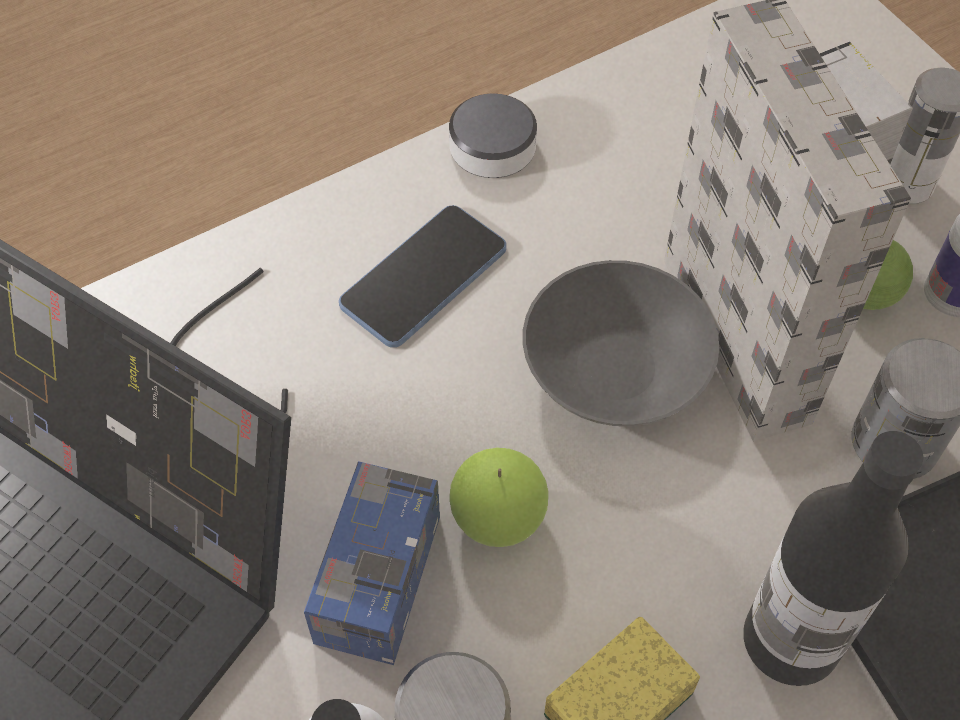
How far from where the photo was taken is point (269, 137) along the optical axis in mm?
2170

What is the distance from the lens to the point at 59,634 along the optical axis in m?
1.002

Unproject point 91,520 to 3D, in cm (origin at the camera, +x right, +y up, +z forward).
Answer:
(-31.4, -13.0, 105.5)

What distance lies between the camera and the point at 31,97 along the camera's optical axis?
2.218 meters

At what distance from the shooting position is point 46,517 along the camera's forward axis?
1.055 metres

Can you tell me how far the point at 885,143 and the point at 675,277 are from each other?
0.694 feet

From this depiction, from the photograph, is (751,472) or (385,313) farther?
(385,313)

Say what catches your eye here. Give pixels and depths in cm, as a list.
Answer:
- phone [422,276]: 119.0 cm

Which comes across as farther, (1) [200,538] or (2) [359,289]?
(2) [359,289]

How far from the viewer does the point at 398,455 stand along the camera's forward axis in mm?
1100

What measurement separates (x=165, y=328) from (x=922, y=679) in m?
0.697

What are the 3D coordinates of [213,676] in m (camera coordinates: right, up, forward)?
(-0.201, -0.239, 0.985)

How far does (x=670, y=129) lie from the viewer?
129.7 centimetres

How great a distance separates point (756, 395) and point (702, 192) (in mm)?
172

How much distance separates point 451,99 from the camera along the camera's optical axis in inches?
87.26

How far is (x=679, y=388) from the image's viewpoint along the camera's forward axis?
1118 millimetres

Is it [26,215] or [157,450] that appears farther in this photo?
[26,215]

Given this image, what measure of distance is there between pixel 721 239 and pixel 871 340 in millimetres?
203
